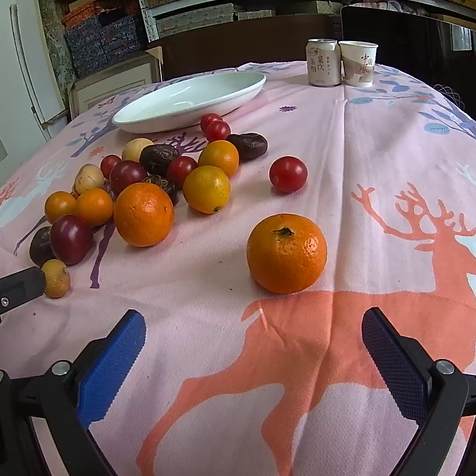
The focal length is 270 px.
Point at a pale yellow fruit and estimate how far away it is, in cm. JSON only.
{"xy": [89, 177], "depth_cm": 23.9}
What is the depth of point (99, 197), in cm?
20.8
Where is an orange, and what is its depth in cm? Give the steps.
Position in the image: (286, 248)
Edges: (246, 253), (326, 253)
Span in the image = 326 - 246 = 80 px
Actual span ≈ 4.1 cm
Distance from the camera = focal length · actual span / span in the image = 270 · 4.1 / 80 = 13.8 cm
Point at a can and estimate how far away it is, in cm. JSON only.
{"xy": [322, 50], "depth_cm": 37.8}
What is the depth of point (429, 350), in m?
0.11
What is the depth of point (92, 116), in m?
0.54
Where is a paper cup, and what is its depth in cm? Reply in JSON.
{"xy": [356, 54], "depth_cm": 36.3}
